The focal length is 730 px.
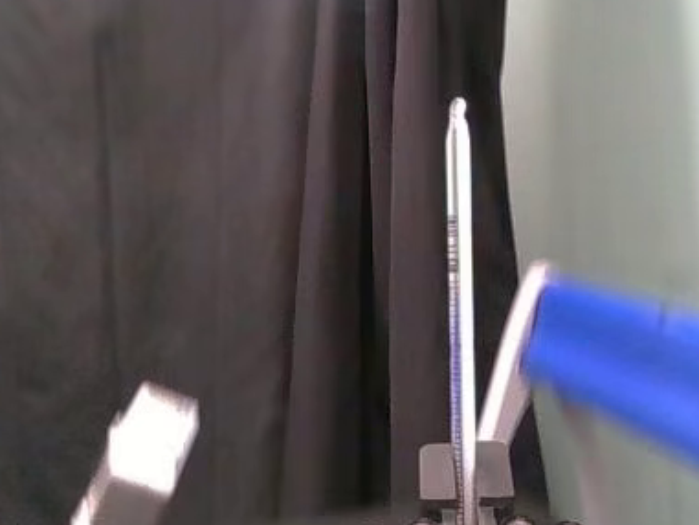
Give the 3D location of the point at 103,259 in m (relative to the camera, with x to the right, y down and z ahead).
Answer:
(-0.402, -0.007, 1.235)

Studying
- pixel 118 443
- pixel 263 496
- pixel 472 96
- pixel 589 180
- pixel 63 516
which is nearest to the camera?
pixel 118 443

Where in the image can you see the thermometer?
(459, 301)

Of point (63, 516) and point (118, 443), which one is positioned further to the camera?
point (63, 516)

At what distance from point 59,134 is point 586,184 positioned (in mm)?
855

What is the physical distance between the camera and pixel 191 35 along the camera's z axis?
1.19m

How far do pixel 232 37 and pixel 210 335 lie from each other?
0.49 metres

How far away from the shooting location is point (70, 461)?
1.27 meters

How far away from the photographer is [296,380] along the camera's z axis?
107.2 cm

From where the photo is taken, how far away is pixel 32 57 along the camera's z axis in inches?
47.22

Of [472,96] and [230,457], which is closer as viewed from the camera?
[472,96]

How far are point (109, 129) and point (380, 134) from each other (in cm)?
48.7

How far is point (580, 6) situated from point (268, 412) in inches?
31.62

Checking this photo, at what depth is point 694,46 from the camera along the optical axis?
84.6cm

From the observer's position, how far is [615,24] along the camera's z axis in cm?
99.9

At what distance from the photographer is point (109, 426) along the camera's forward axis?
4.134 ft

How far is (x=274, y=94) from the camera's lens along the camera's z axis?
45.70 inches

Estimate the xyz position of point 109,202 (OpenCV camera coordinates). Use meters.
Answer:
(-0.393, -0.100, 1.224)
